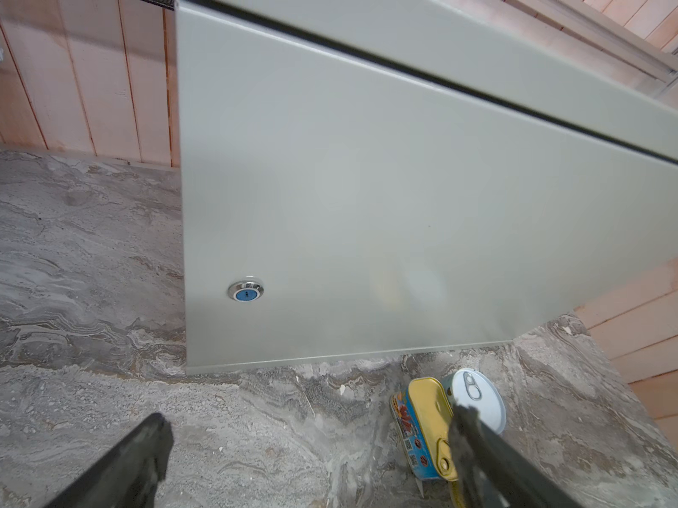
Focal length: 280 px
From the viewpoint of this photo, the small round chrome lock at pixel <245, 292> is 20.4 cm away.
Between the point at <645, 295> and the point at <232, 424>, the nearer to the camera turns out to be the point at <232, 424>.
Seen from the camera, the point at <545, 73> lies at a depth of 13.6 cm.
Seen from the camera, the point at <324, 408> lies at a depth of 35.2 cm.
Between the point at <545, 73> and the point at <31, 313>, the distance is 47.1 cm.
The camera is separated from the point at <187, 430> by 27.9 cm.
